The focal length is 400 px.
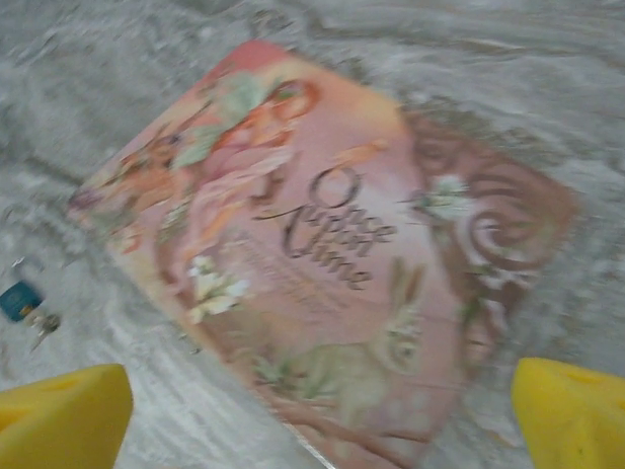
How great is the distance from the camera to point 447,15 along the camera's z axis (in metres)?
0.388

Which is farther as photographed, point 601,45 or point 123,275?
point 601,45

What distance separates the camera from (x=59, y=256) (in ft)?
1.100

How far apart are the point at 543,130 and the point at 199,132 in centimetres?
26.8

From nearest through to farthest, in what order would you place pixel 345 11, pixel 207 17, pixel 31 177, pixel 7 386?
1. pixel 7 386
2. pixel 31 177
3. pixel 345 11
4. pixel 207 17

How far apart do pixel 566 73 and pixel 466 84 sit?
0.085 m

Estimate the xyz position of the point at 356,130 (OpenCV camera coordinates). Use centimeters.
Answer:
(2.6, -6.3, 23.7)

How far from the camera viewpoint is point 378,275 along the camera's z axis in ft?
0.644

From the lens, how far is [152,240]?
0.226 meters

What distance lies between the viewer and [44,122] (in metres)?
0.411

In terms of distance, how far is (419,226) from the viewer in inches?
8.02

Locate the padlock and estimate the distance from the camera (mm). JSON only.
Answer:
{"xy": [19, 301], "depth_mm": 313}

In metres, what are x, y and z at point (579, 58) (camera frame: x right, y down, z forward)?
(0.235, -0.155, 0.340)

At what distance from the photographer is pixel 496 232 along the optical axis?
19.6cm

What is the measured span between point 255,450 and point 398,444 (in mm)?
121

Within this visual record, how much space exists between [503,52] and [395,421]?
1.120 ft

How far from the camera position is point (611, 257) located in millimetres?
264

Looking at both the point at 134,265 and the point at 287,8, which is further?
the point at 287,8
